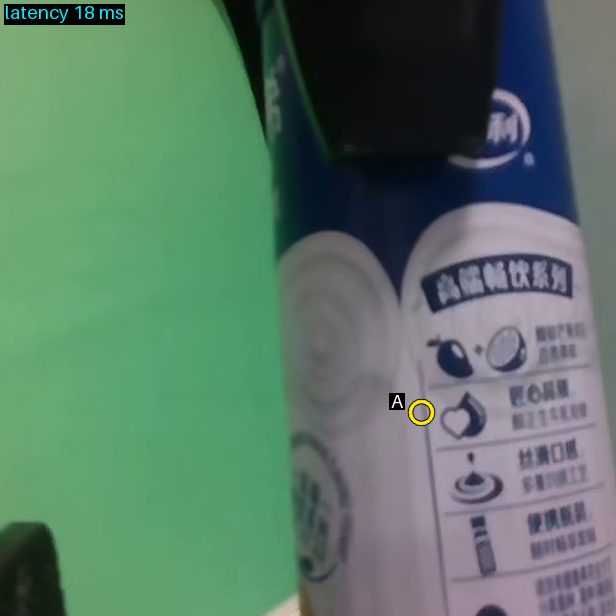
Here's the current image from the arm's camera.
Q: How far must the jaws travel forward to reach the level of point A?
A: 1.2 centimetres
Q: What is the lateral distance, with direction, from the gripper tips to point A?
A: right 0.4 centimetres
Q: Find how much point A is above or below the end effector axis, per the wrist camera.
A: up 1.4 centimetres
